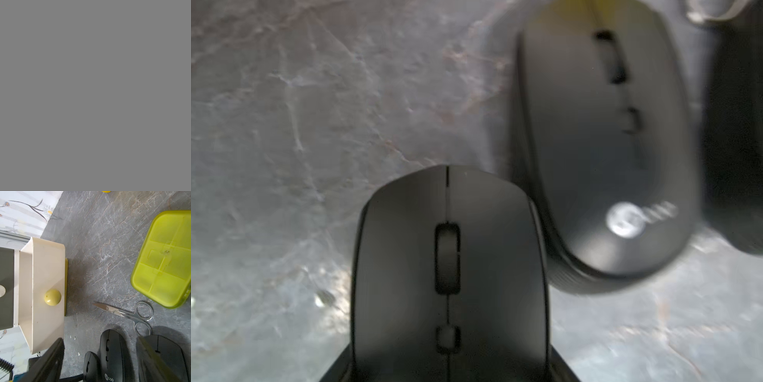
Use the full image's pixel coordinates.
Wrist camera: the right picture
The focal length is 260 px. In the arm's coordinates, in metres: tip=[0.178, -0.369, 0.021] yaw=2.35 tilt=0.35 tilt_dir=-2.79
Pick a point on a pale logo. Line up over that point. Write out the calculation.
Pale logo: pixel (625, 220)
Where the gripper would land: (444, 329)
Gap right in the image ≈ 0.053 m
Gap up in the image ≈ 0.048 m
Image right, in the arm's axes = (cos(yaw), sin(yaw)) = (cos(2.35), sin(2.35)) = (-0.703, 0.711)
Image up, in the arm's axes = (-sin(yaw), cos(yaw)) = (-0.711, -0.703)
Move = gap right · image right + gap up · image up = 0.053 · (-0.703, 0.711) + 0.048 · (-0.711, -0.703) = (-0.071, 0.004) m
New position = tip + move = (0.178, -0.369) + (-0.071, 0.004) = (0.107, -0.365) m
Distance to move = √((-0.071)² + 0.004²) = 0.071 m
Lined up before the move (within 0.02 m)? 0.071 ≥ 0.02, so no
